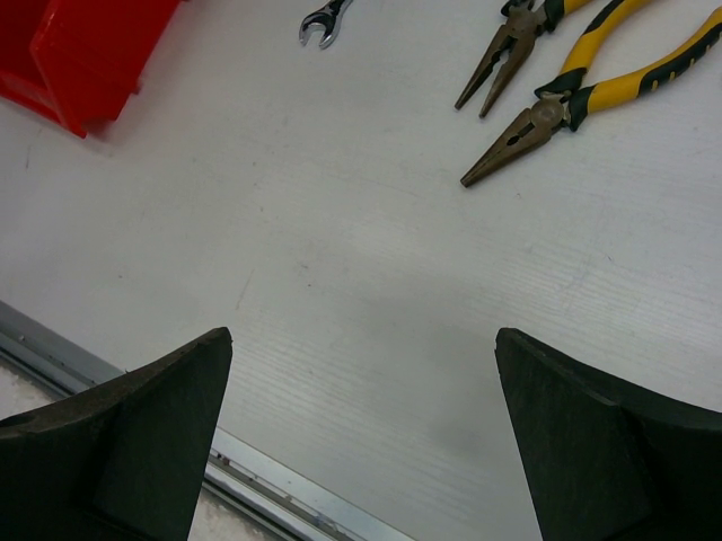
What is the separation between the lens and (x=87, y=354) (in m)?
0.327

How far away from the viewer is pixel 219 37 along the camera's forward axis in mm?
351

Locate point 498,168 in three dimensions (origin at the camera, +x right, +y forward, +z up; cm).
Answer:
(7.6, 25.8, 6.1)

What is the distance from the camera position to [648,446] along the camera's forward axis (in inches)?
2.74

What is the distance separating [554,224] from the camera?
245 millimetres

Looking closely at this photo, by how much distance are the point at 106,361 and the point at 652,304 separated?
1.154 feet

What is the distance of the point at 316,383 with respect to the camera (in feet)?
0.880

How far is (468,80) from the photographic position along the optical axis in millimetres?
278

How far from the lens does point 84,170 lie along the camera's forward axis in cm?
36.7

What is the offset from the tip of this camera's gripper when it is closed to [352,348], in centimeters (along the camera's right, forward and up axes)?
(-0.6, 11.7, -2.2)

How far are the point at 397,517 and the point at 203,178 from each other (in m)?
0.260

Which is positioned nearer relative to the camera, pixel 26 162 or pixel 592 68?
pixel 592 68

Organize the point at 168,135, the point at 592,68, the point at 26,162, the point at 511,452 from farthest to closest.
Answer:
the point at 26,162 > the point at 168,135 > the point at 592,68 > the point at 511,452

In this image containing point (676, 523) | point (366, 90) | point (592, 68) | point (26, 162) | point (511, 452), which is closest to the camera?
point (676, 523)

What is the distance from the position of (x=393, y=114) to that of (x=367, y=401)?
18.2 centimetres

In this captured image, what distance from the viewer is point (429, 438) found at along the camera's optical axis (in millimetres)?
243

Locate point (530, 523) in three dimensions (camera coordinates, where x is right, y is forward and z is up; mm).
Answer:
(82, 220, -125)

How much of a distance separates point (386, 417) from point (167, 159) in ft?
0.831

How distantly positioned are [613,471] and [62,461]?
93 mm

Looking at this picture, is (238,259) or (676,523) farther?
(238,259)

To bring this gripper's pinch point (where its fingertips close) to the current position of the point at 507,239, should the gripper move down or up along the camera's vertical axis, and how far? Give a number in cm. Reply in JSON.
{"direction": "up", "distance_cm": 4.3}

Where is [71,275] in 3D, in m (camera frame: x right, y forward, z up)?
(-0.233, 0.348, -0.001)

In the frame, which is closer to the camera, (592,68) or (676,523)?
(676,523)

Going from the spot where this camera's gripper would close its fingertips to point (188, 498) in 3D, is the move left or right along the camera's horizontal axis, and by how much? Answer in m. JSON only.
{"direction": "left", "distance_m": 0.045}

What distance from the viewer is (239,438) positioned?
27.7 centimetres

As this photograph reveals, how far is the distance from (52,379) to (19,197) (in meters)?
0.170

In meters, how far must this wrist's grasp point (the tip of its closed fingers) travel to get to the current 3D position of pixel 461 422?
0.120
